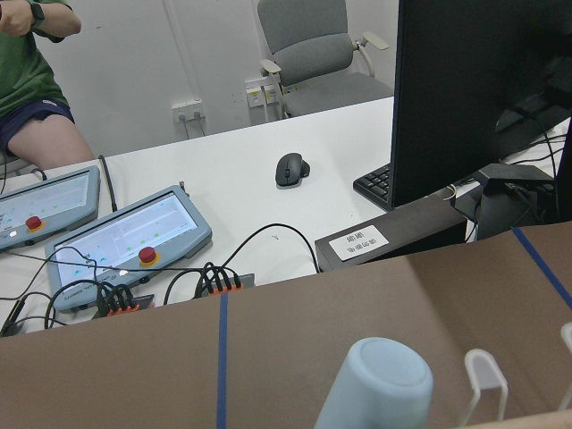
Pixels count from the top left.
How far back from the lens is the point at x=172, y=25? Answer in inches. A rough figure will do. around 82 in
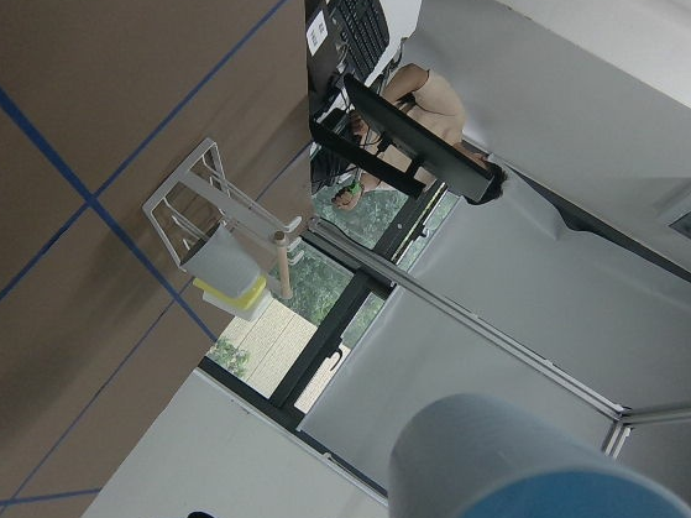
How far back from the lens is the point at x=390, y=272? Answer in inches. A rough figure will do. around 57 in
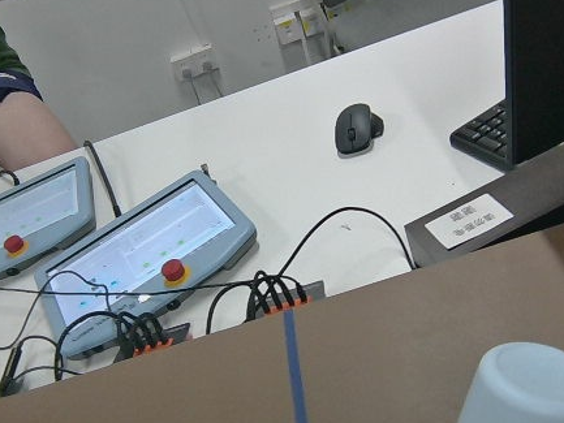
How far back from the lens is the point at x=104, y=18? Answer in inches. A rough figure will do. around 90 in
